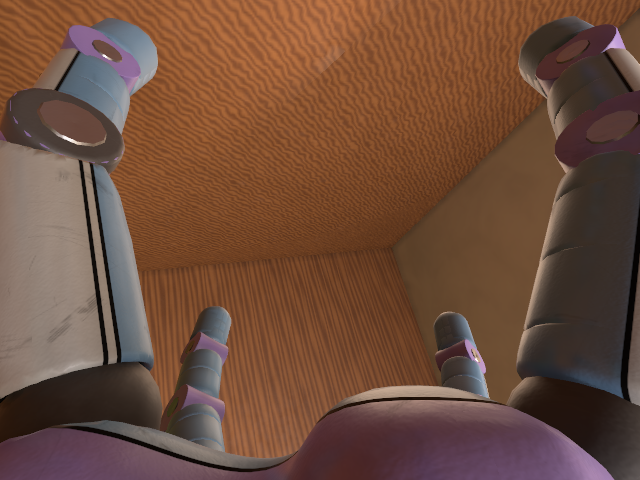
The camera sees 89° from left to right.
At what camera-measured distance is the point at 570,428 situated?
1.79 inches

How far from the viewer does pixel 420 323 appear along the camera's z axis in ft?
9.883

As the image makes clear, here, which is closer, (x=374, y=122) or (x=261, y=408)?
(x=374, y=122)

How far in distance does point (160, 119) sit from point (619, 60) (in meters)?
1.559

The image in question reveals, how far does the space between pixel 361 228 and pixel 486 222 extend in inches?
37.92

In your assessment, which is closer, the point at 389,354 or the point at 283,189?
the point at 283,189

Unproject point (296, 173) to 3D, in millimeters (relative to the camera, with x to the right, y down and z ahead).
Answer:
(-137, -388, 1908)

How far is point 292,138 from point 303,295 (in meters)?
1.589

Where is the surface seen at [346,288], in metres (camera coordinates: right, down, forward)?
(0.245, 0.448, 3.024)

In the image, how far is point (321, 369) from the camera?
2632mm

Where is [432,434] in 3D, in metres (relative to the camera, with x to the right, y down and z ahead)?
(0.010, 0.017, 0.028)

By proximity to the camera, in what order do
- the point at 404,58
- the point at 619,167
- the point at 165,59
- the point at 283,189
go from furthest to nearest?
1. the point at 283,189
2. the point at 404,58
3. the point at 165,59
4. the point at 619,167

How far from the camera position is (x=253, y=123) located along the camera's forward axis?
1.501m

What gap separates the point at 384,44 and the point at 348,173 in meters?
0.821

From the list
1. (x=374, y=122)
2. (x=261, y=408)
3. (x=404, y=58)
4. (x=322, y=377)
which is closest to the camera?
(x=404, y=58)

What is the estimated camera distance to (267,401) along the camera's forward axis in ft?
7.949

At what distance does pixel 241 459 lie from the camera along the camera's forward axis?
53mm

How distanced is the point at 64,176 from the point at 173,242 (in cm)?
245.4

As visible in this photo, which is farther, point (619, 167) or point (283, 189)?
point (283, 189)

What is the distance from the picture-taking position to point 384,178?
2164mm

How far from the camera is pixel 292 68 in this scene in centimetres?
129.4

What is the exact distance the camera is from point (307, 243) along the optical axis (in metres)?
2.828

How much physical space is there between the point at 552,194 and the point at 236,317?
2.298m
